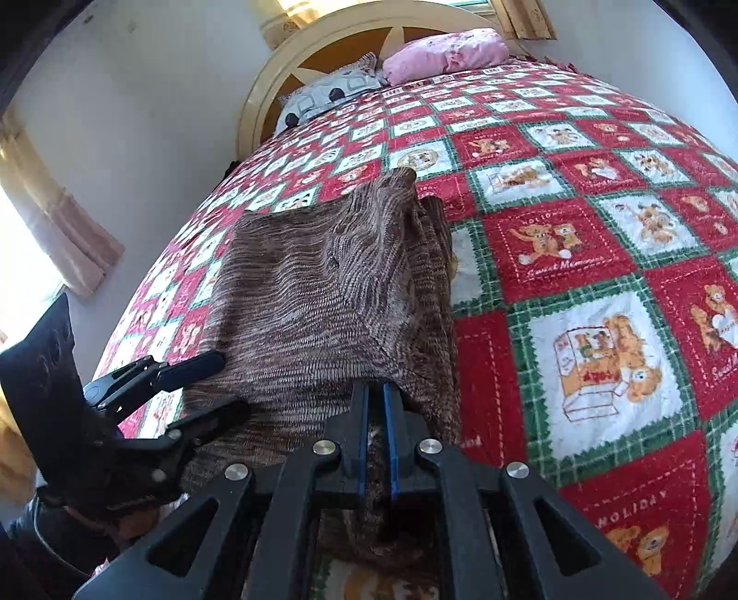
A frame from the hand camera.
what is distance of the surface at (377,220) to the camera
Give it in millimeters. A rough figure will do.
Answer:
177 millimetres
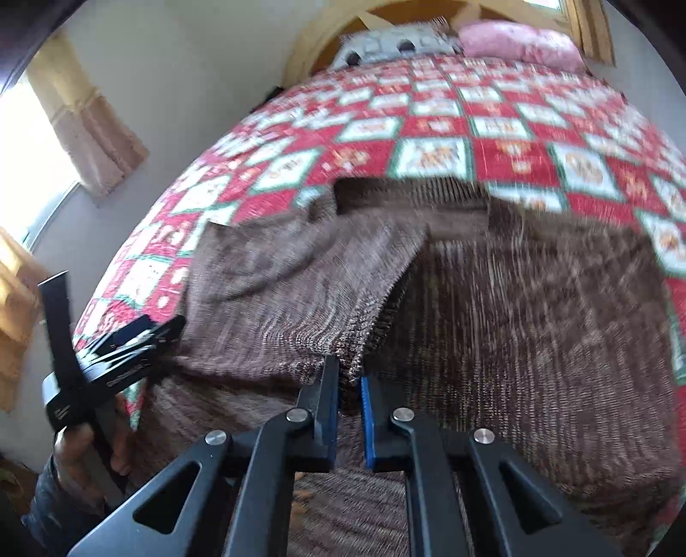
what is distance of the quilt at (506,163) to the camera
Give it in millimeters. A rough figure will do.
Answer:
210 millimetres
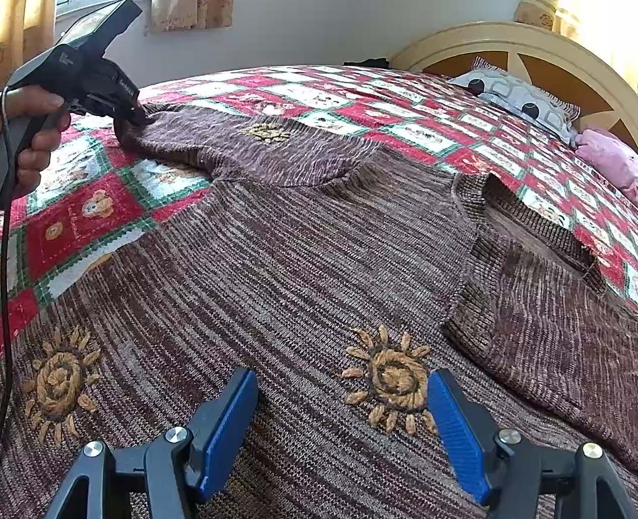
what is distance of the embroidered sun at (396,379) to the camera
Give it in millimeters. A rough figure will do.
Answer:
124 millimetres
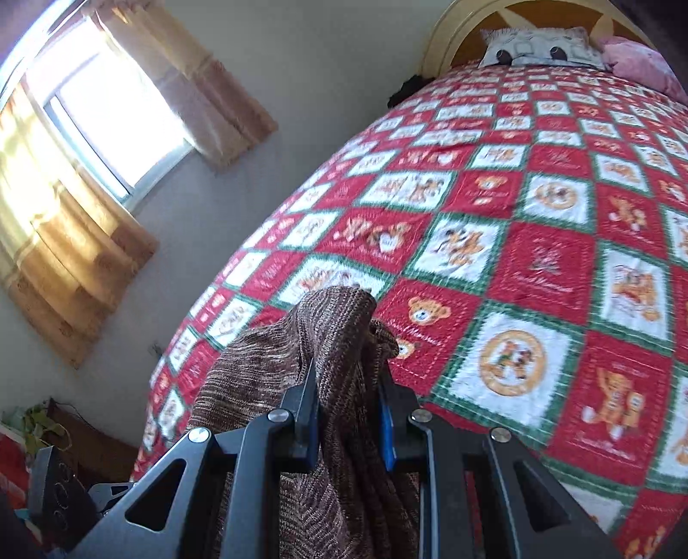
what is distance of the garment at (336,344) to the camera
Give it in millimeters. A rough figure will do.
Answer:
99 millimetres
